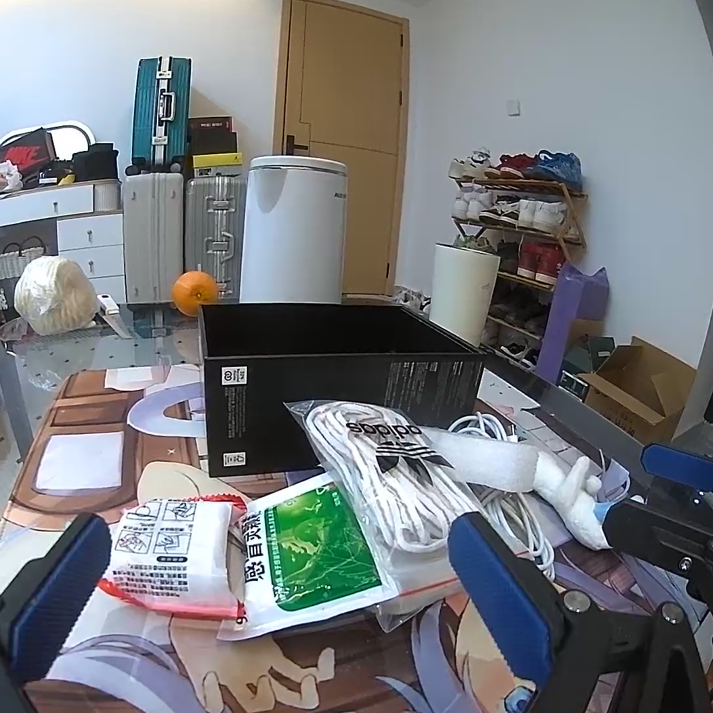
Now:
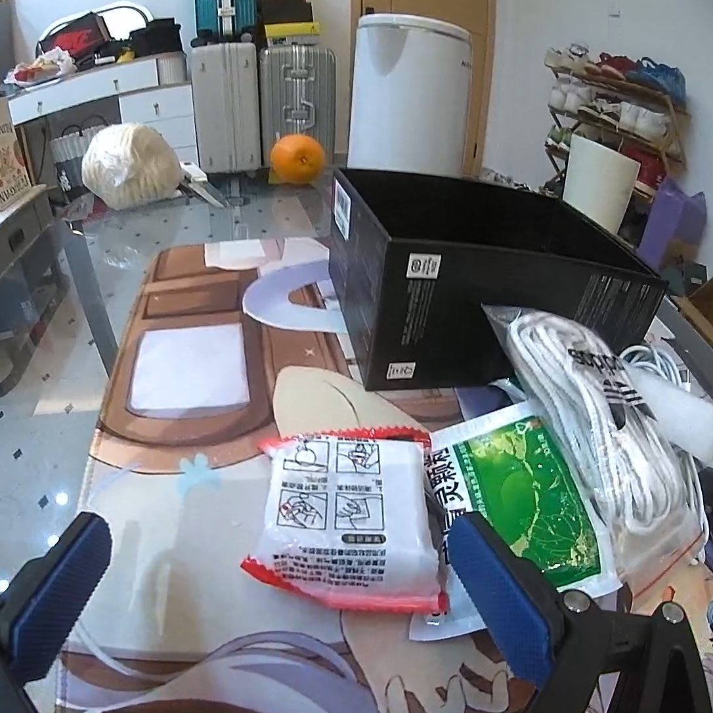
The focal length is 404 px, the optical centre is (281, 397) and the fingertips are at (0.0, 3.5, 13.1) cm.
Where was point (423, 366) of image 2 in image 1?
[254, 455]
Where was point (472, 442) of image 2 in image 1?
[279, 504]
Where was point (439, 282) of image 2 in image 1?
[249, 386]
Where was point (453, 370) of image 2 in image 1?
[284, 458]
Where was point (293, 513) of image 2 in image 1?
[127, 543]
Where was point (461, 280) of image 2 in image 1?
[270, 384]
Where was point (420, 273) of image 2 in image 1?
[232, 381]
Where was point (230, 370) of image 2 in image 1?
[110, 464]
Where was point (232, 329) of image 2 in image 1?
[116, 435]
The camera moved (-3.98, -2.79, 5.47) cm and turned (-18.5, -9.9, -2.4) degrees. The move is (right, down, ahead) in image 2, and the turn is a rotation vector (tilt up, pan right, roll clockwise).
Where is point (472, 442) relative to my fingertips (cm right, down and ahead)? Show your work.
In image 1: (279, 504)
Lens distortion: too large to triangulate
Depth by eye ~ 13.7 cm
Right of the camera ~ 7.1 cm
Down from the camera ~ 1.7 cm
Offset = (right, down, depth) - fingertips = (7.1, 1.7, 13.7) - (0.0, 3.5, 13.1) = (7.1, -1.8, 0.6) cm
Between the fingers? no
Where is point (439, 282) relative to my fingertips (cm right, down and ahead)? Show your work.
In image 1: (249, 386)
Lens distortion: too large to triangulate
Depth by eye ~ 14.1 cm
Right of the camera ~ 6.0 cm
Down from the camera ~ -4.4 cm
Offset = (right, down, depth) - fingertips = (6.0, -4.4, 14.1) - (0.0, 3.5, 13.1) = (6.0, -7.9, 1.0) cm
Between the fingers? no
